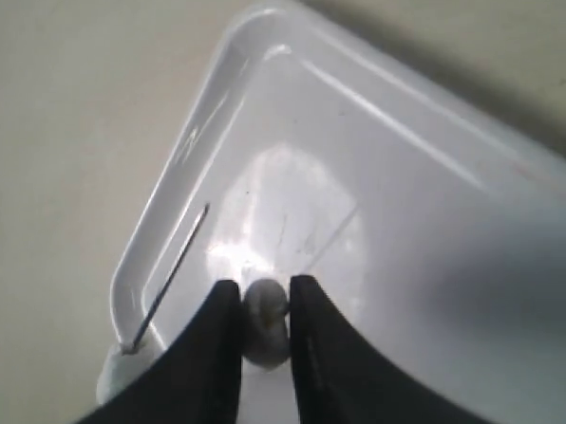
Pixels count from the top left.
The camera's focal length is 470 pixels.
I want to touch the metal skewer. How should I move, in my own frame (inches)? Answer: 2.8 inches to the left, 3.8 inches down and 4.2 inches forward.
